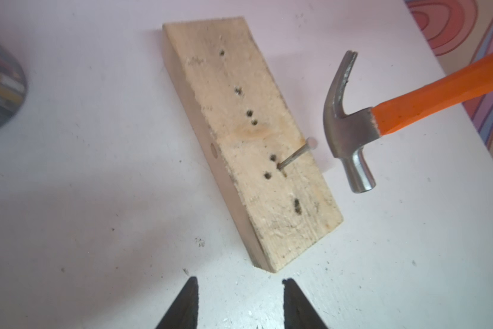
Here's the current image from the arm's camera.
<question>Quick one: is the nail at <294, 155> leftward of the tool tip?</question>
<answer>No</answer>
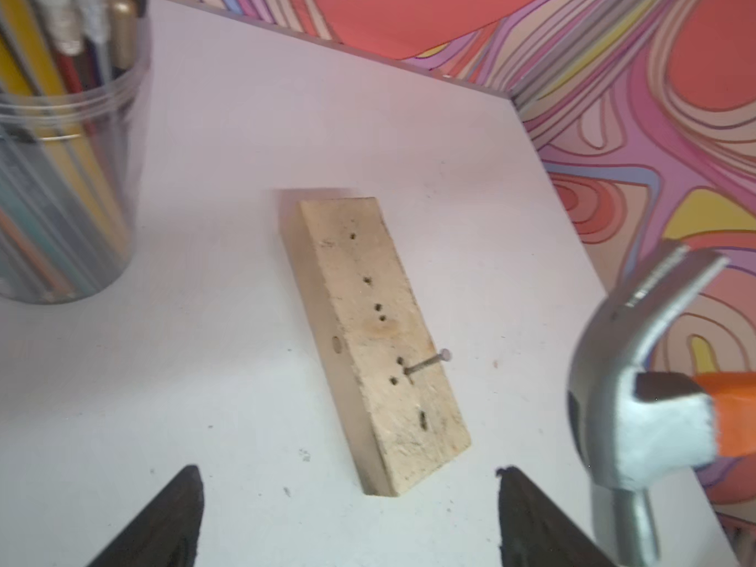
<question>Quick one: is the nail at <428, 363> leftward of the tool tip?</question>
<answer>No</answer>
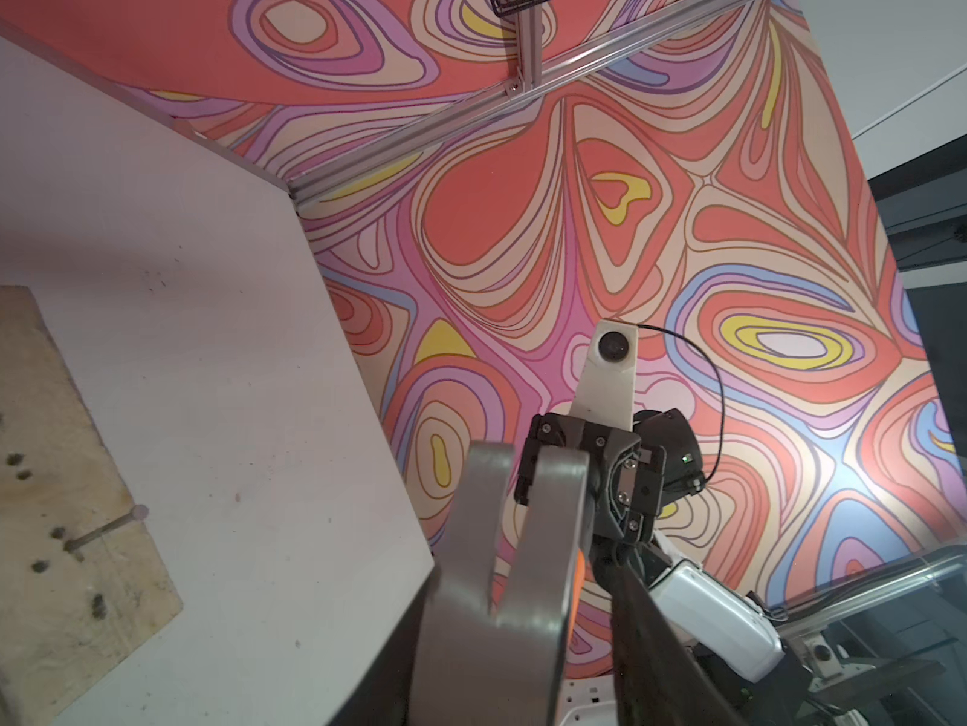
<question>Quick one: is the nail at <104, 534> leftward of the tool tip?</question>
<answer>Yes</answer>
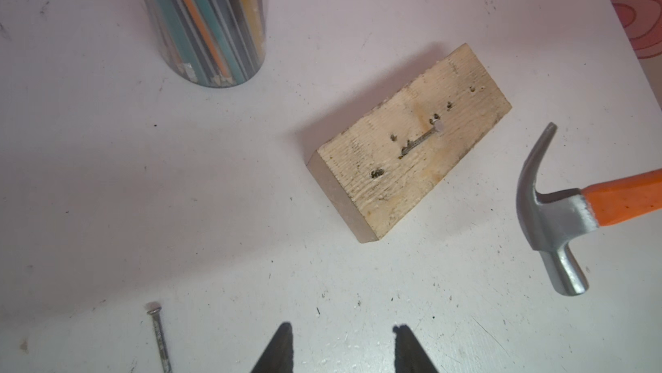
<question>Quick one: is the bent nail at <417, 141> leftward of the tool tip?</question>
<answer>No</answer>
